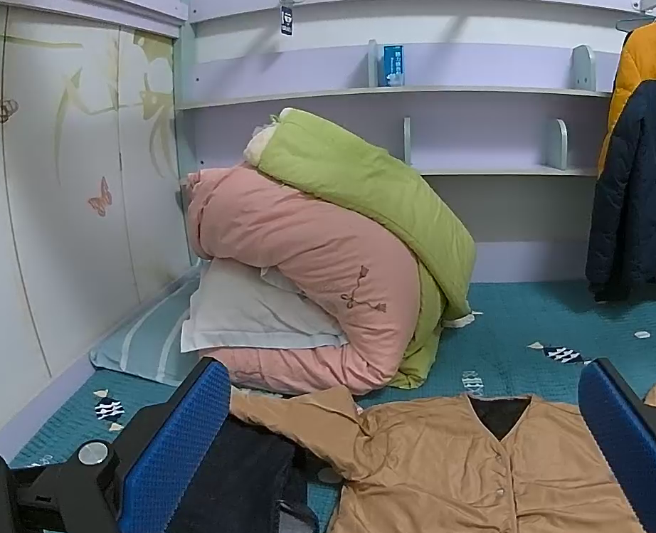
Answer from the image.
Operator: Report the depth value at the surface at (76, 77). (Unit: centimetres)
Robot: 86.8 centimeters
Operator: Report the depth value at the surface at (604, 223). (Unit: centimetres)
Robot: 96.1 centimeters
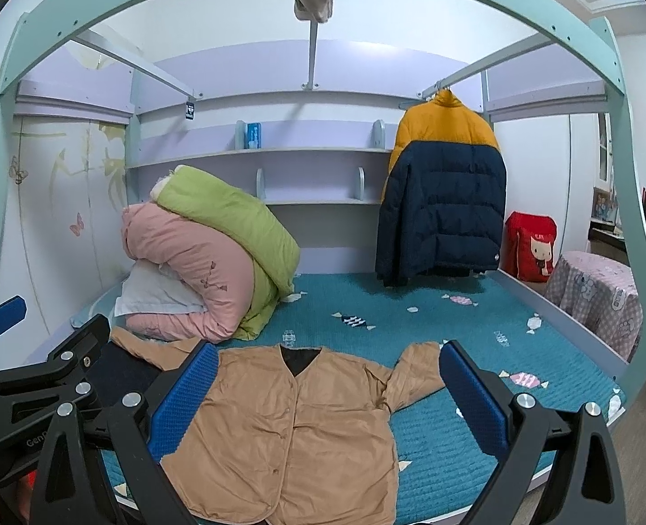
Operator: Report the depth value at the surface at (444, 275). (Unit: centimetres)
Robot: 123.1 centimeters
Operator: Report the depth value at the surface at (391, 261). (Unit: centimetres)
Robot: 111.4 centimeters
